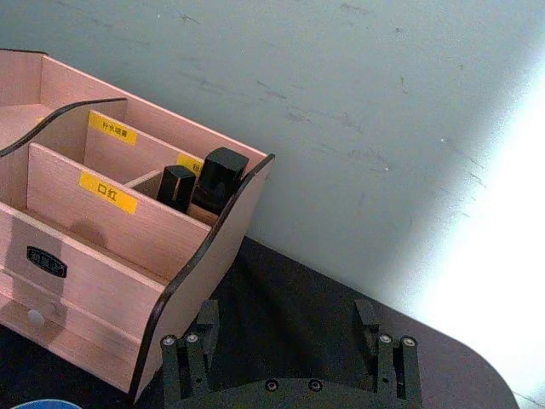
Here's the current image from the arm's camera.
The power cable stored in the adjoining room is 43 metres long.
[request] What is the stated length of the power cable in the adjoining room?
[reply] 43 metres
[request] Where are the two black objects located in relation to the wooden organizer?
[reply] The two black objects are in a compartment of the wooden organizer.
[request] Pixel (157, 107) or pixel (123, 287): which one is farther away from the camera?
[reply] Pixel (157, 107), it's more distant.
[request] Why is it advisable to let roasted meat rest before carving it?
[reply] Resting helps the meat retain its juices when it is carved.
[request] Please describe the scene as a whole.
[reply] A light wooden organizer with dark edging and yellow labels stands on a dark surface, and two black items sit in one of its compartments. A pale, scuffed grey surface fills the background, with a bright glare on the right. The black jaws of a gripper are visible at the bottom of the image.
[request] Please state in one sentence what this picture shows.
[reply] The picture shows a light wooden organizer with labelled compartments on a dark surface, with a robotic gripper visible at the bottom edge.
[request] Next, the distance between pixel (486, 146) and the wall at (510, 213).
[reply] Straight line: 8.0 centimeters.
